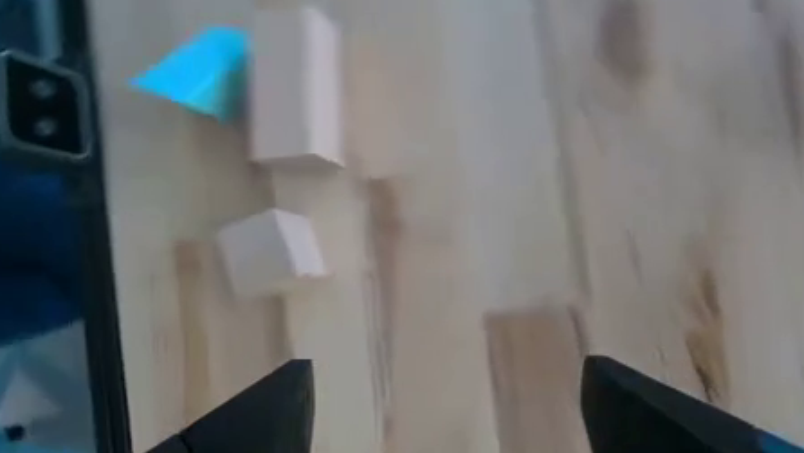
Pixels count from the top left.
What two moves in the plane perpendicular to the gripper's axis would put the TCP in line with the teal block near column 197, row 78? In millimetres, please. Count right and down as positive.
-95, -49
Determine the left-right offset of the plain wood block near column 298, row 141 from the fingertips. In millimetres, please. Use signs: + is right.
-51
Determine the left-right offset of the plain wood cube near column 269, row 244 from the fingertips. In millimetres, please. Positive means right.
-65
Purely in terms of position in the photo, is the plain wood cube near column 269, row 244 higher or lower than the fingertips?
higher
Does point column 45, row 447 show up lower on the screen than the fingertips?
yes
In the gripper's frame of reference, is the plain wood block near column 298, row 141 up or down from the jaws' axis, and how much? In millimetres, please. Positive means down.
-25
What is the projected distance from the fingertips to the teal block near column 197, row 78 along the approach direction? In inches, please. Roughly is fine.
6
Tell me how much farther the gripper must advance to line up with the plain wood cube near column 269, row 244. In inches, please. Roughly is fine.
5
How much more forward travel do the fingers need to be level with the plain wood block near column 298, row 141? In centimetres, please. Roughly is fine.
14
